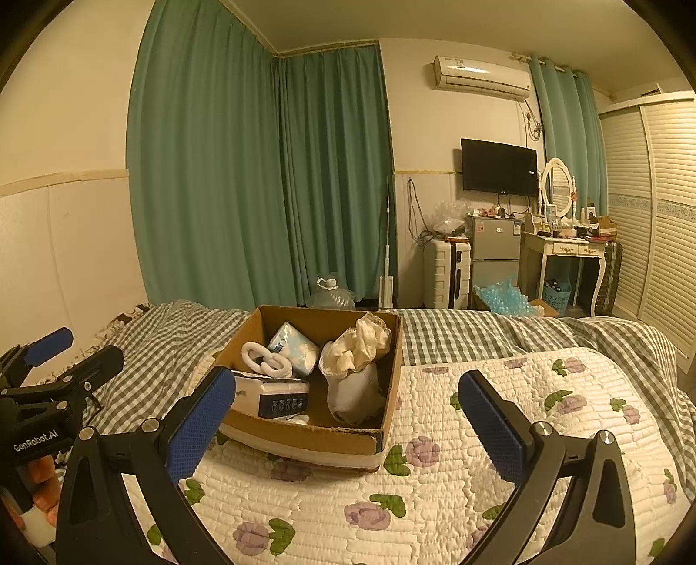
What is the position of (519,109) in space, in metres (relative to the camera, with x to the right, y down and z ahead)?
(1.520, -1.620, 1.597)

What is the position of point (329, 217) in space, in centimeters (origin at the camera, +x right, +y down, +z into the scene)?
(-15.8, -62.7, 218.5)

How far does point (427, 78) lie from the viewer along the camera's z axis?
165.7cm

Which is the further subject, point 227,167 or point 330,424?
point 227,167

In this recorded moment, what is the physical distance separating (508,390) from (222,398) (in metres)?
0.391

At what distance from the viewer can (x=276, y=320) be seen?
403 mm

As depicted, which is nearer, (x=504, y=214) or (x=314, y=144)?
(x=504, y=214)

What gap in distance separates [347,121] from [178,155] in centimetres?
149.6

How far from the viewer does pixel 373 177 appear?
2.051 m

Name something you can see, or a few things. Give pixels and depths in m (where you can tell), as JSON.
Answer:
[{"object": "dressing table", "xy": [566, 252], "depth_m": 1.527}, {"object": "suitcase", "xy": [448, 274], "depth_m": 1.745}, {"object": "pale blue tissue pack", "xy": [294, 348], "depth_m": 0.381}, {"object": "grey checked blanket", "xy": [479, 335], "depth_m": 0.468}, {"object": "white chain-like soft ring toy", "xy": [266, 361]}, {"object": "white floral quilt", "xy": [435, 500], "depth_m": 0.214}]

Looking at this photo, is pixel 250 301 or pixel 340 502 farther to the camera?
pixel 250 301

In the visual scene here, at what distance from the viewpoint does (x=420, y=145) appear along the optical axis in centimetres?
187.1

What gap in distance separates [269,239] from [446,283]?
1.281 m

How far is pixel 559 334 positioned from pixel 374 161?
6.438 ft

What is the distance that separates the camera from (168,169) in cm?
83.8

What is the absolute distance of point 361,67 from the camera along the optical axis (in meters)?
1.713

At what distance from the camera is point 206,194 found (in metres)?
1.114

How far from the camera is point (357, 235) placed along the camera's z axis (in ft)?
7.203
